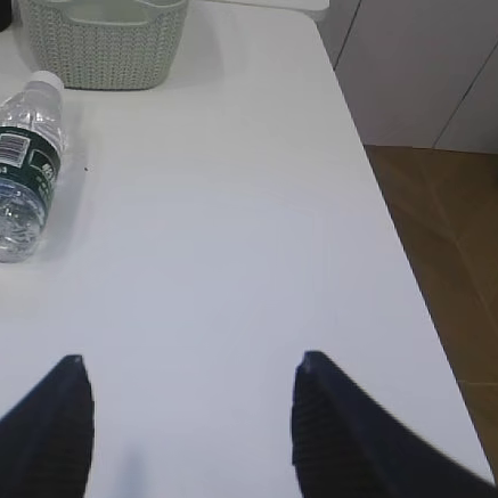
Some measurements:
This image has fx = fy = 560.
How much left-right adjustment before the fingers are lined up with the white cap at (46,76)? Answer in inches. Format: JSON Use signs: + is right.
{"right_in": -4}
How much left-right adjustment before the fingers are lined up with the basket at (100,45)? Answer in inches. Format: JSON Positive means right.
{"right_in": -3}
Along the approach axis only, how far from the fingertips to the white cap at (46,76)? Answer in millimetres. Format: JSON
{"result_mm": 394}
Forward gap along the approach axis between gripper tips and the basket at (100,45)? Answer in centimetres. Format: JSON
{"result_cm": 43}
